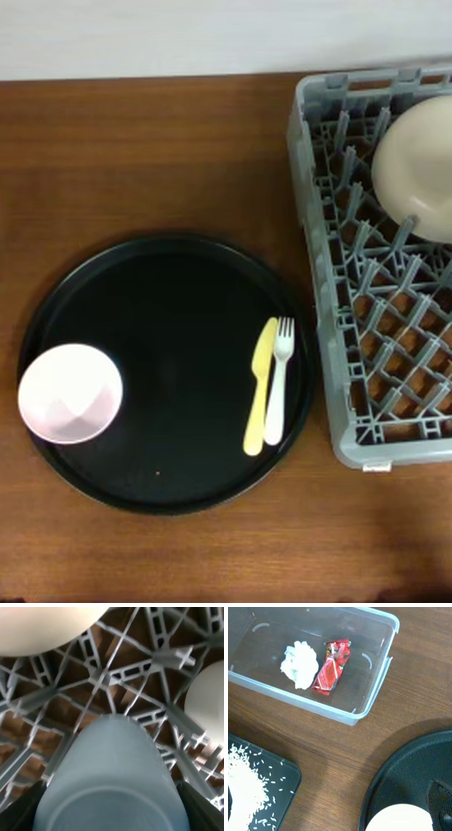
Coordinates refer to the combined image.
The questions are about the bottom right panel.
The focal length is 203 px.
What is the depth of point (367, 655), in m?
0.416
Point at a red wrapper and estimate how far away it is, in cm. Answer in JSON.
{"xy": [331, 666], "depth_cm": 37.2}
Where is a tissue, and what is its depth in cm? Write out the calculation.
Position in the image: (299, 663)
Edge pixels: (287, 675), (315, 652)
Apparent size = √((315 − 287)² + (675 − 652)²) = 36 px
True size ≈ 6.9 cm
Depth = focal length × true size / apparent size = 203 × 6.9 / 36 = 38.9 cm
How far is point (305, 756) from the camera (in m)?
0.366
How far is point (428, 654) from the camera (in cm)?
41.6
